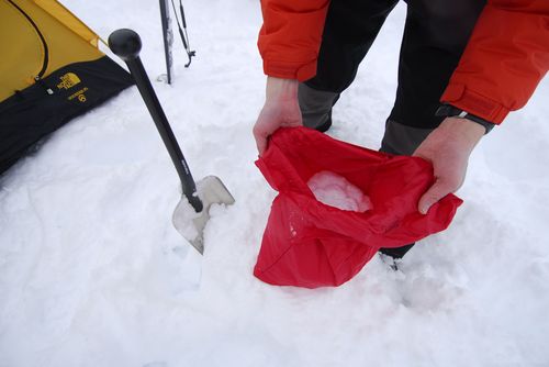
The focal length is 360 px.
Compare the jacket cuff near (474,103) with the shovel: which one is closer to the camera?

the jacket cuff

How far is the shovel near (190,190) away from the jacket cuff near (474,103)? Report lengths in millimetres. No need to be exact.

654 mm

